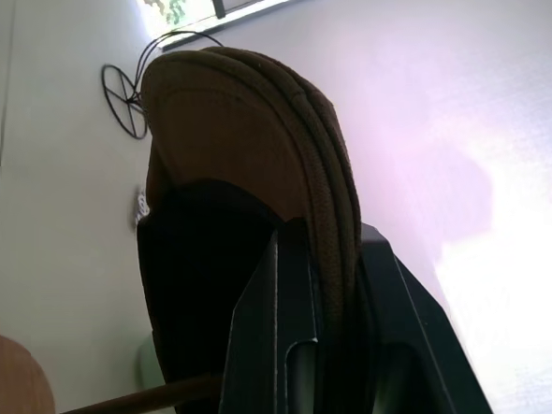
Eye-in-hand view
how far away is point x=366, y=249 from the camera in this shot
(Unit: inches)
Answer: 2.8in
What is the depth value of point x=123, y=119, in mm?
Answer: 626mm
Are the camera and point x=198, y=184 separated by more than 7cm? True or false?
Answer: true
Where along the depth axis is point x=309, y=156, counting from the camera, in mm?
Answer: 71mm
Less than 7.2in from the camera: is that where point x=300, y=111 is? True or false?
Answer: true
